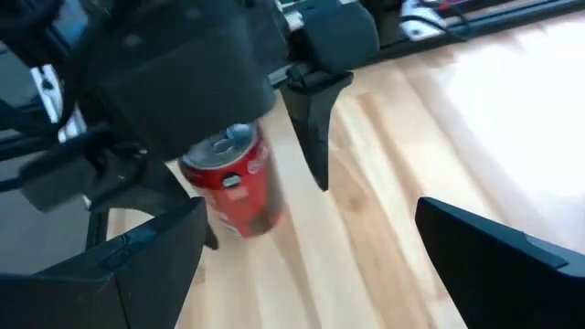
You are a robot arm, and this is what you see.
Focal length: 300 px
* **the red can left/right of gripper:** left
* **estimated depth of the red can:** 18.8 centimetres
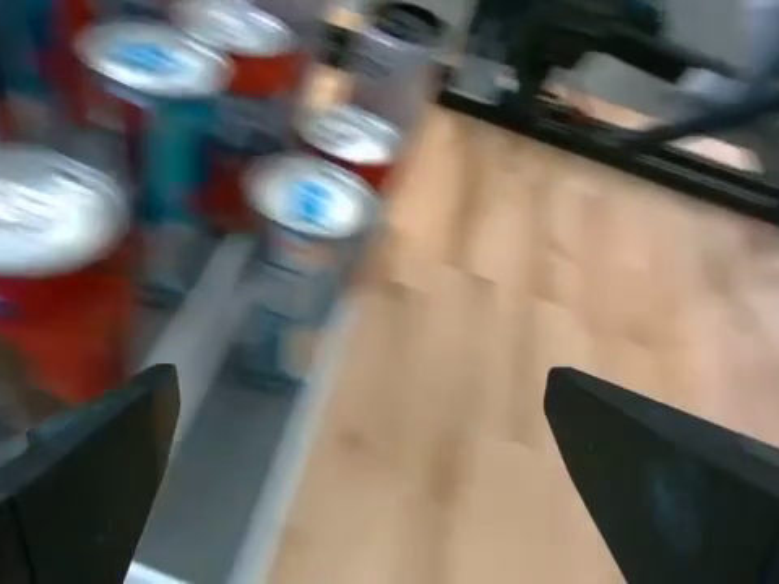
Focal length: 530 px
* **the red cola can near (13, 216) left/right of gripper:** left
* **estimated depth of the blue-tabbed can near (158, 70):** 20.6 centimetres
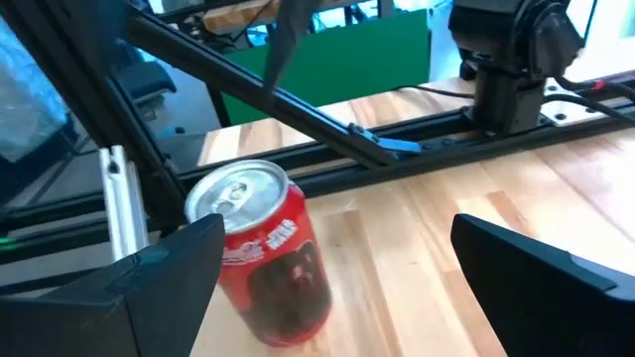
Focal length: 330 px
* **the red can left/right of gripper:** left
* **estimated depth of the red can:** 17.1 centimetres
